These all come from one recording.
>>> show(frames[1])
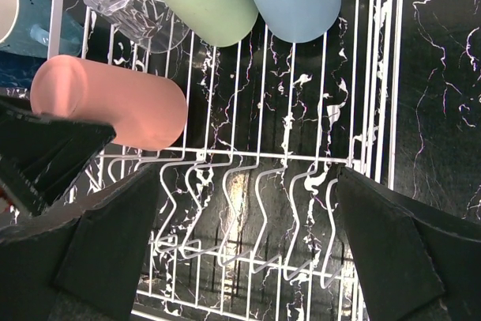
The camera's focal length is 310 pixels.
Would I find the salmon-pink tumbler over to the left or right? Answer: left
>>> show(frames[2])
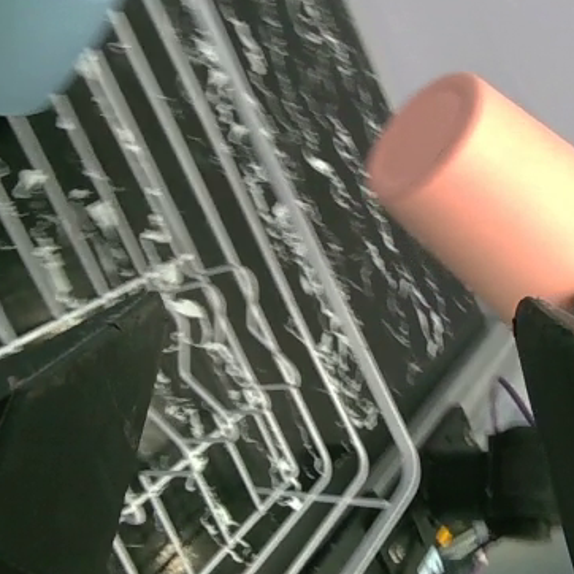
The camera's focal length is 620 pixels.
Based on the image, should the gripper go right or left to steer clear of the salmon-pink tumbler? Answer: left
